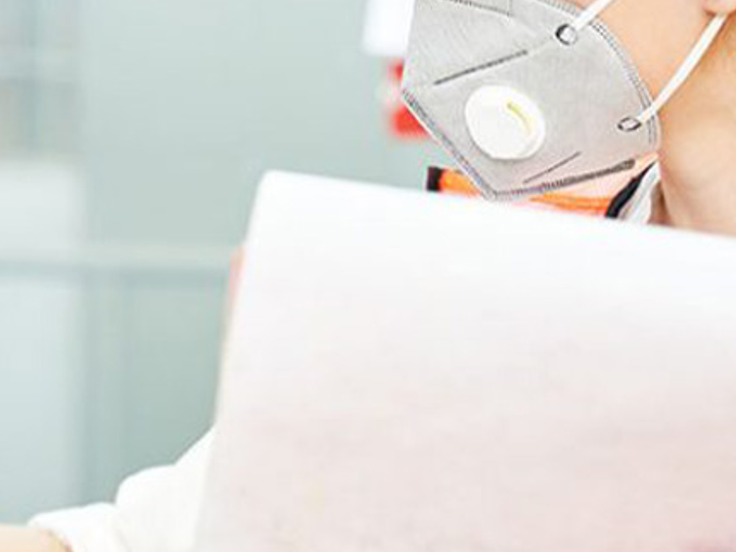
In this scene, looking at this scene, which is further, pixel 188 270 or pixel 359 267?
pixel 188 270

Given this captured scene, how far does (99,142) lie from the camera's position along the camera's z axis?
413 cm

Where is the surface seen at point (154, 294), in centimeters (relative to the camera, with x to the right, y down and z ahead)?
(-39, 3, 422)

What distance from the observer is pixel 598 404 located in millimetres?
890

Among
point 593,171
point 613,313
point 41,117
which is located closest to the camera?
point 613,313

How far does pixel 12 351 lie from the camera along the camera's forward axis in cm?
408

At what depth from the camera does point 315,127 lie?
4.36 meters

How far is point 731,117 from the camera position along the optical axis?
1.33 m

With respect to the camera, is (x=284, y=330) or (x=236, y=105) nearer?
(x=284, y=330)

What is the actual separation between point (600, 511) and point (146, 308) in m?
3.34

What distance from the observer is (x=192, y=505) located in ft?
4.22

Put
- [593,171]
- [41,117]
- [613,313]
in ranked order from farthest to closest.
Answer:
[41,117], [593,171], [613,313]

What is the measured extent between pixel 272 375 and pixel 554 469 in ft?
0.38

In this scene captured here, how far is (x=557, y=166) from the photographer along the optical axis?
138 centimetres

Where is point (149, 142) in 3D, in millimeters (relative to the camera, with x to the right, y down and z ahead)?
(-400, -244, 4186)

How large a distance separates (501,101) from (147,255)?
288cm

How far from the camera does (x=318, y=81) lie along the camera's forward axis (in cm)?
435

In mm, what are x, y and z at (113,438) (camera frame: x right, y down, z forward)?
(-471, 300, 4228)

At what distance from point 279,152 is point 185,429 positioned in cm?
55

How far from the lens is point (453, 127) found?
1.40m

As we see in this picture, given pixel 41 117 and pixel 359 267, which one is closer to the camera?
pixel 359 267

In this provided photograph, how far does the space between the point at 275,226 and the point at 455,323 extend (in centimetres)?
8

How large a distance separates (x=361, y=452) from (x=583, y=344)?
0.10 m
